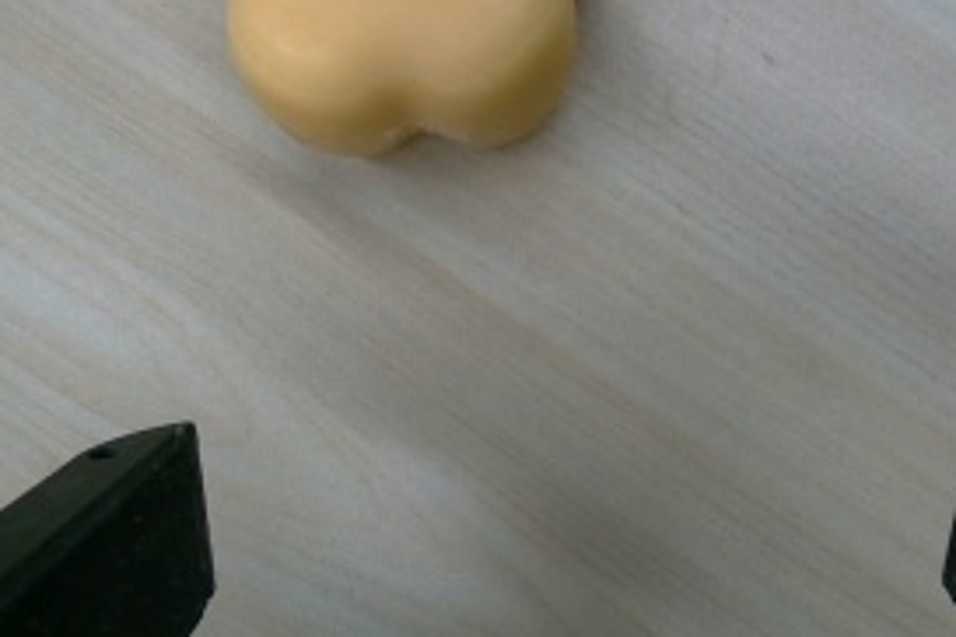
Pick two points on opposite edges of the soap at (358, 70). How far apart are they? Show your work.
Actual size ≈ 4.9 cm
Edges: (236, 70), (572, 70)
Size in pixels = 572 - 236 = 336 px
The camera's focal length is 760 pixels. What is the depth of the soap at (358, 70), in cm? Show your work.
Distance from the camera = focal length × actual size / size in pixels = 760 × 4.9 / 336 = 11.1 cm
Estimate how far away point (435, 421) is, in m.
0.14
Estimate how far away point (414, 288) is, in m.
0.14
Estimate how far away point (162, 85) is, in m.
0.14
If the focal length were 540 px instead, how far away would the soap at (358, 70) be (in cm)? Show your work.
Distance from the camera = focal length × actual size / size in pixels = 540 × 4.9 / 336 = 7.9 cm
